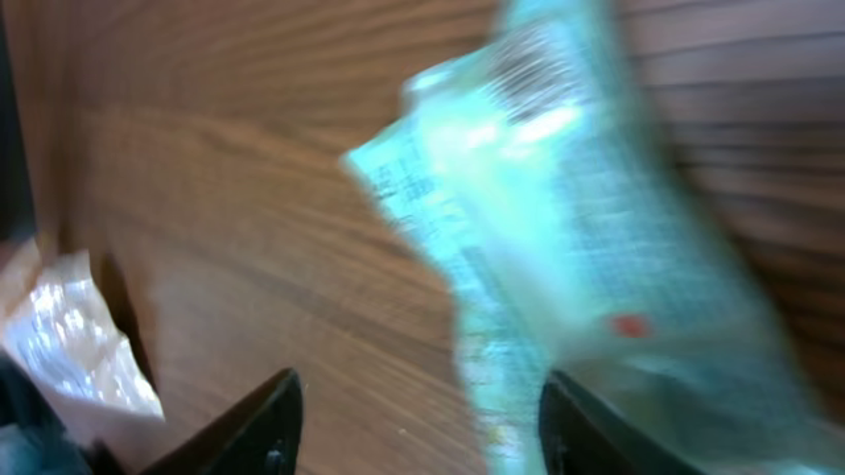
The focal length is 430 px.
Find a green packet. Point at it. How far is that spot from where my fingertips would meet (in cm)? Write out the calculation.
Where the fingertips would meet: at (417, 392), depth ≈ 9.5 cm
Green packet: at (520, 182), depth ≈ 10.8 cm
Ahead = object depth - fingertip depth = 10.8 - 9.5 = 1.3 cm
Right of the fingertips ≈ 2.6 cm
Down from the fingertips ≈ -4.8 cm
Distance = sqrt(ahead^2 + right^2 + down^2) = sqrt(1.3^2 + 2.6^2 + (-4.8)^2) = 5.6 cm
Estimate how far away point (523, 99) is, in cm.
10.3
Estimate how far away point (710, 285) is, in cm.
9.3
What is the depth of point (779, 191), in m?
0.092
